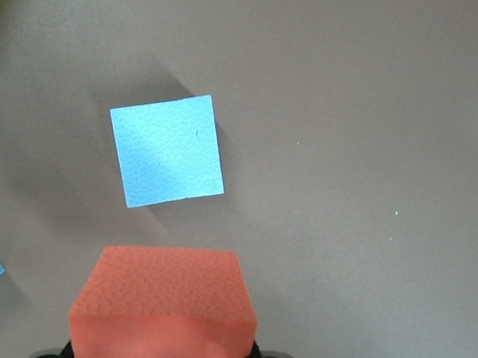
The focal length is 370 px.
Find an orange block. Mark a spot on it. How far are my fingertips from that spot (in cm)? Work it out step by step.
Where the fingertips would meet: at (166, 344), depth ~ 16.4 cm
Orange block: at (163, 320), depth ~ 11.4 cm
Ahead = object depth - fingertip depth = 11.4 - 16.4 = -5.0 cm
Right of the fingertips ~ 0.2 cm
Down from the fingertips ~ -2.6 cm
Distance = sqrt(ahead**2 + right**2 + down**2) = sqrt((-5.0)**2 + 0.2**2 + (-2.6)**2) = 5.6 cm
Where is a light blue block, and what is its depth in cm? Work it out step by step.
Pixel: (165, 140)
Opposite edges: (119, 158), (217, 144)
Apparent size = sqrt((217 - 119)**2 + (158 - 144)**2) = 99 px
Actual size ~ 5.9 cm
Depth = focal length * actual size / apparent size = 370 * 5.9 / 99 = 22.1 cm
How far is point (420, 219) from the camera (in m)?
0.302
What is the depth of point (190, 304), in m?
0.121
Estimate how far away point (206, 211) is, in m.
0.290
